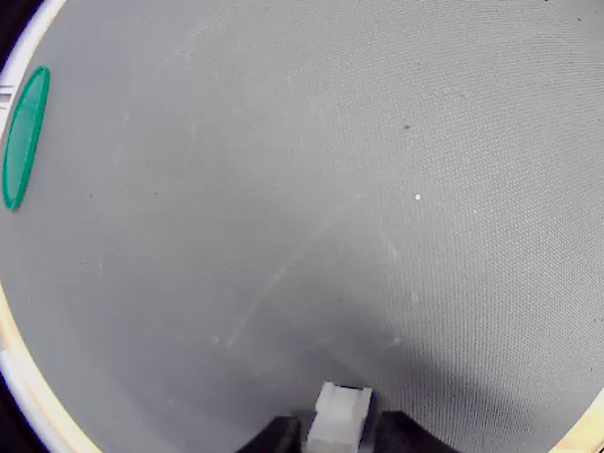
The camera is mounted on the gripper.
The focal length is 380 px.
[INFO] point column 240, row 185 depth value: 86 mm.
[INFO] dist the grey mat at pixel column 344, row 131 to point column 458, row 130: 26 mm.
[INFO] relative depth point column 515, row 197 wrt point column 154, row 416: -30 mm.
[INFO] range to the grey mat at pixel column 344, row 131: 80 mm.
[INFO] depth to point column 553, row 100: 66 mm.
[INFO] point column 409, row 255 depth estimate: 78 mm.
